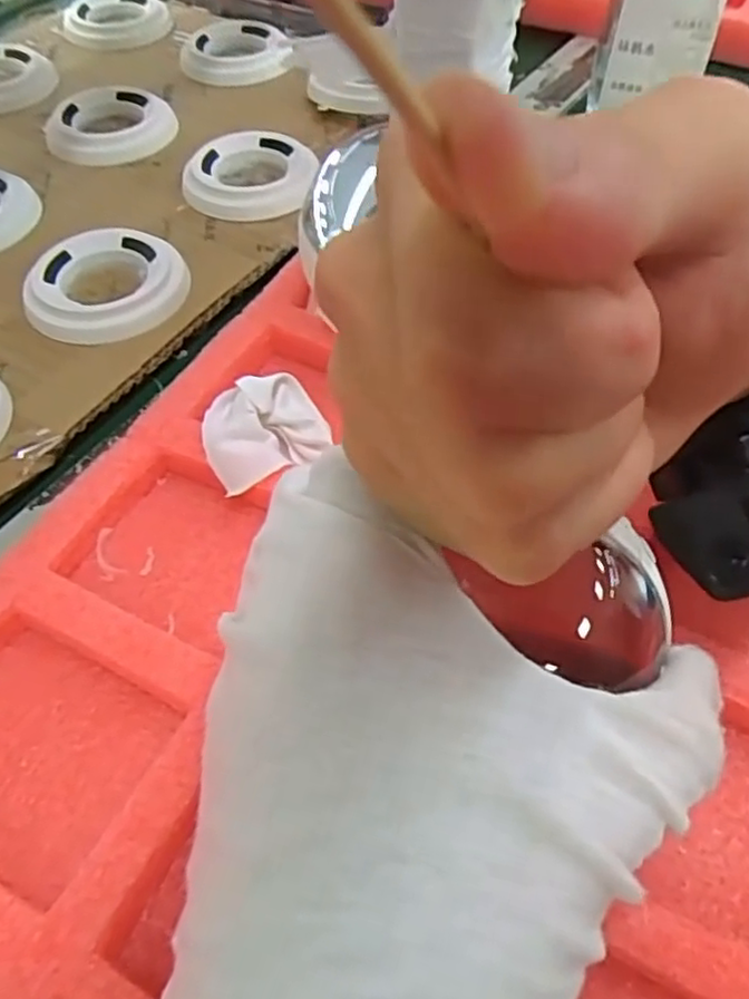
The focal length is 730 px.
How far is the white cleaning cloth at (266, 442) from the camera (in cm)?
24.6
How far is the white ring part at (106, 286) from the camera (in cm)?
32.8
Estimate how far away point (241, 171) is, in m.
0.373
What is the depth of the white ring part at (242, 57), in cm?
46.5
